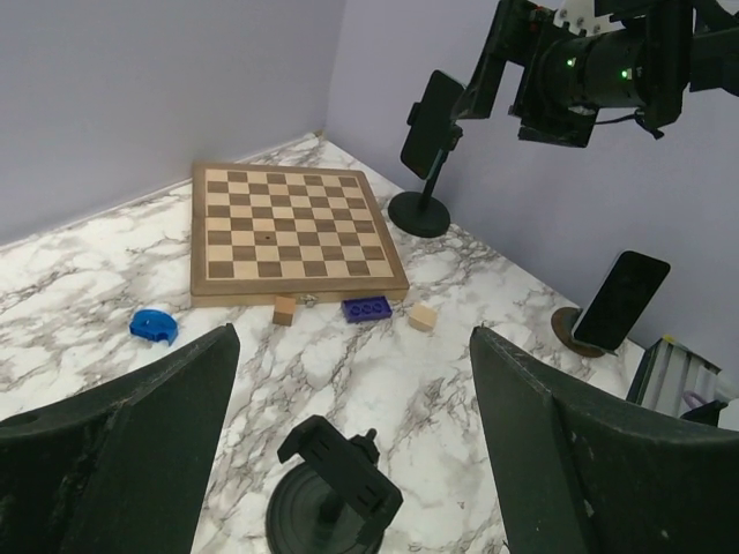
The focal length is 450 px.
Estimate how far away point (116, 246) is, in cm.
59.7
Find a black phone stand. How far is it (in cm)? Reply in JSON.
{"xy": [342, 484], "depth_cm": 26.1}
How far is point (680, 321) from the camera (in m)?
0.70
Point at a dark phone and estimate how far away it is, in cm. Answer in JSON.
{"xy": [430, 120], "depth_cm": 65.9}
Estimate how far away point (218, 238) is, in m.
0.61
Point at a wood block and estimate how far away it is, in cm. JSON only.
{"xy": [422, 317], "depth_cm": 61.3}
